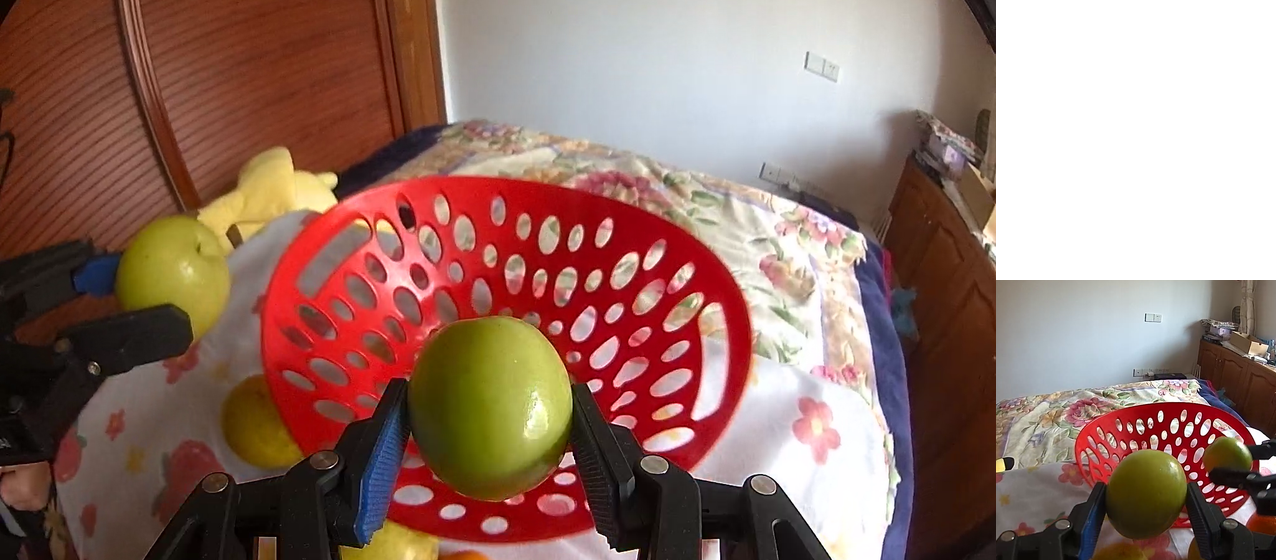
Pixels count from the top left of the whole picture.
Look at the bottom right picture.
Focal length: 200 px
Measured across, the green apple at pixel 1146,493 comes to 45 mm.
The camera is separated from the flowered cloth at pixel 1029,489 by 273 mm.
